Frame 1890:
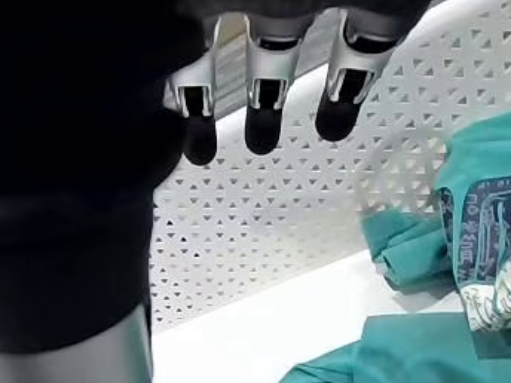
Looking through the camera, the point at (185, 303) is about 0.35 metres away.
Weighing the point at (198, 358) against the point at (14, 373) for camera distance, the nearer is the point at (14, 373).
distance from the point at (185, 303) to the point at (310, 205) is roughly 0.13 metres
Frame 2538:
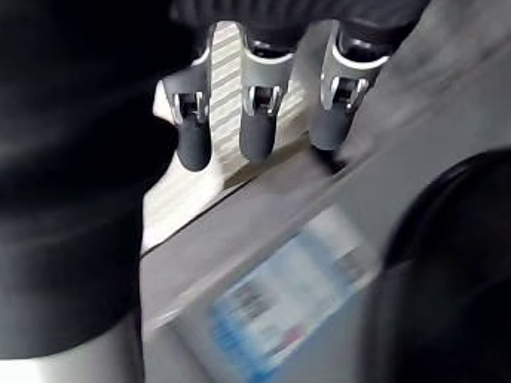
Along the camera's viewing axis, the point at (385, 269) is 0.36 metres out.
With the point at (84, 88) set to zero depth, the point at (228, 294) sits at 0.27 metres.
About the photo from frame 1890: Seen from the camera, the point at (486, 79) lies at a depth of 0.27 metres.
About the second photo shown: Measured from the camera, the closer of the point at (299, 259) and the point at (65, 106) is the point at (65, 106).
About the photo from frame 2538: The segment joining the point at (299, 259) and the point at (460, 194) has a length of 0.16 metres.
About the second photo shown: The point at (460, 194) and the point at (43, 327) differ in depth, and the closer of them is the point at (43, 327).
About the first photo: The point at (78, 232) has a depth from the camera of 0.06 metres.
